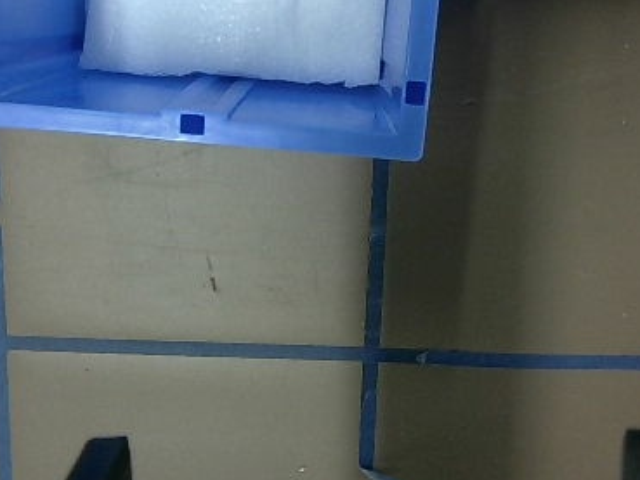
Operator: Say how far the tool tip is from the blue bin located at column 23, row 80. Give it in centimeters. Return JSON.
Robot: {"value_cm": 28.4}
